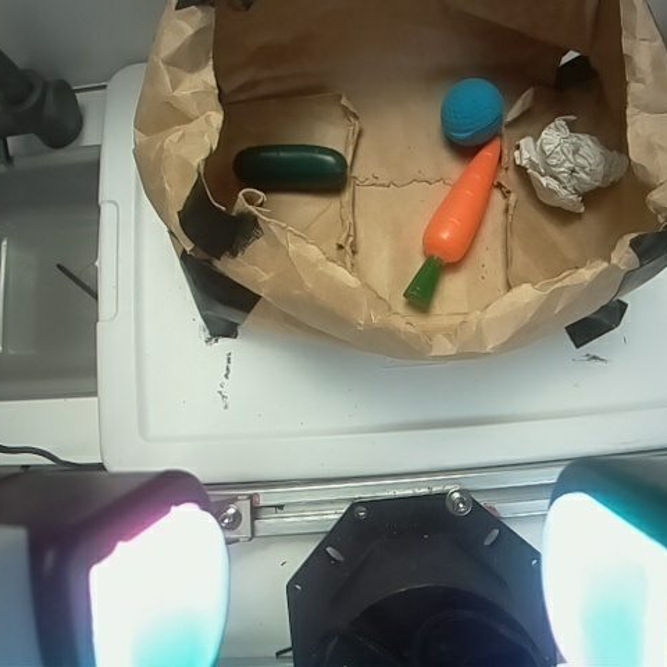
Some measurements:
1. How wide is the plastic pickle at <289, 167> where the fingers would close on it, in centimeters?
around 2.7 centimeters
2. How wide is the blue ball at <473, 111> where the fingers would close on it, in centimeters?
around 3.6 centimeters
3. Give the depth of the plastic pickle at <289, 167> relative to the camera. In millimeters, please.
around 278 millimeters
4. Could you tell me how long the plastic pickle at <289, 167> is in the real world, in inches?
around 2.9 inches
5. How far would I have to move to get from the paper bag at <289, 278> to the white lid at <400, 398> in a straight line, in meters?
around 0.134 meters
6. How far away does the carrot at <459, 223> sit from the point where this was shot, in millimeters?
around 272 millimeters
